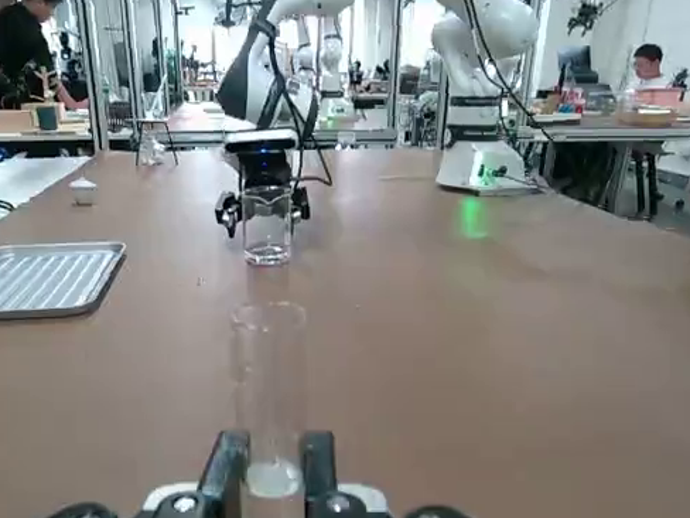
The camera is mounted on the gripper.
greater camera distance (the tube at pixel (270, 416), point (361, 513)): the tube at pixel (270, 416)
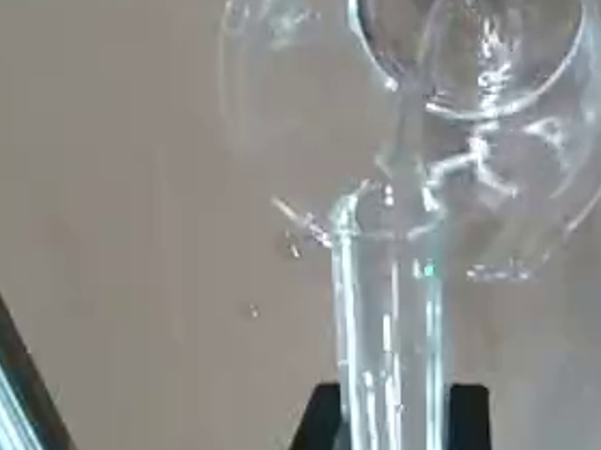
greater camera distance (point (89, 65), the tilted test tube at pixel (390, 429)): point (89, 65)
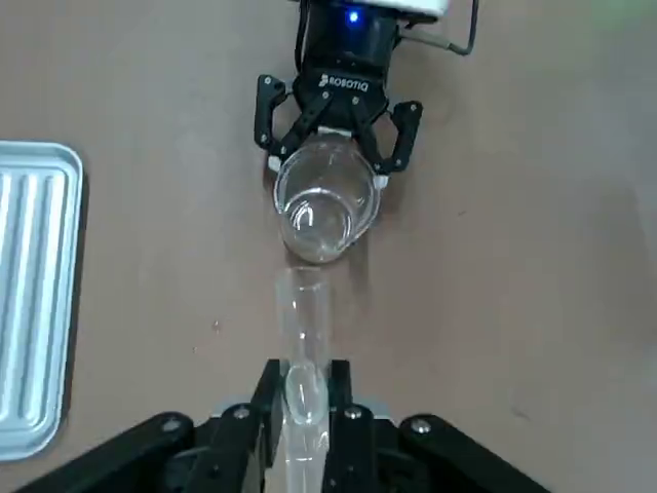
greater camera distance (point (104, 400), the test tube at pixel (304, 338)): point (104, 400)
